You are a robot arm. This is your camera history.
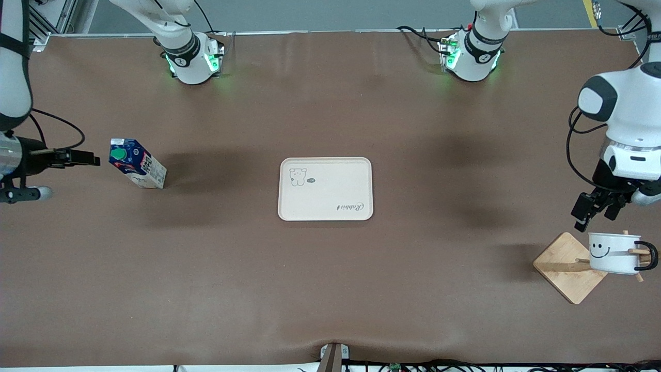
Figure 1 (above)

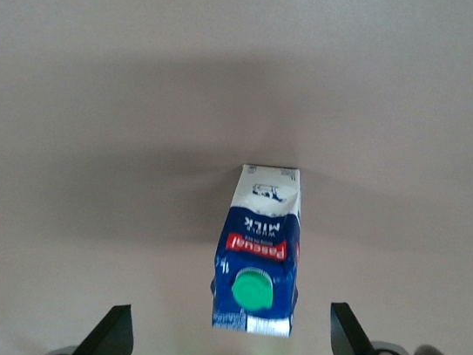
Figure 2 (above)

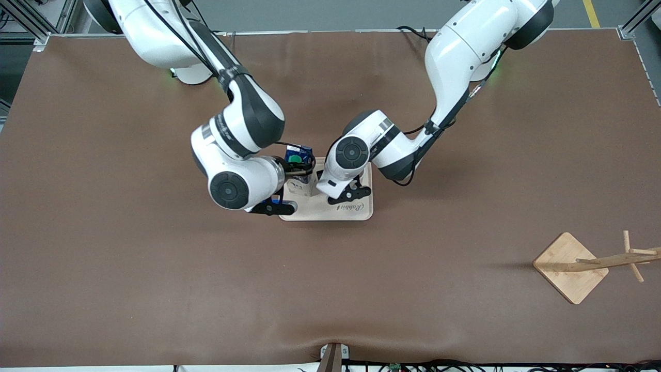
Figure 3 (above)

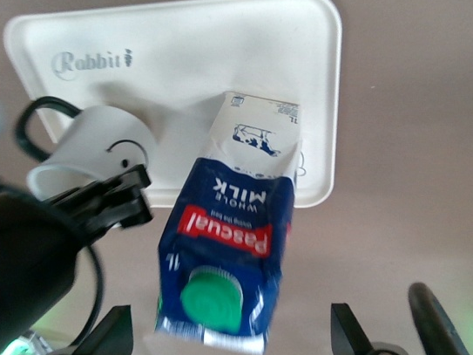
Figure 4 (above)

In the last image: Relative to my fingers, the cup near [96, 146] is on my left.
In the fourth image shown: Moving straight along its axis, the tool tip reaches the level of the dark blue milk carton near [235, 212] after 0.051 metres.
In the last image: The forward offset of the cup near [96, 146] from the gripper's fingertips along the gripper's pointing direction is 0.132 metres.
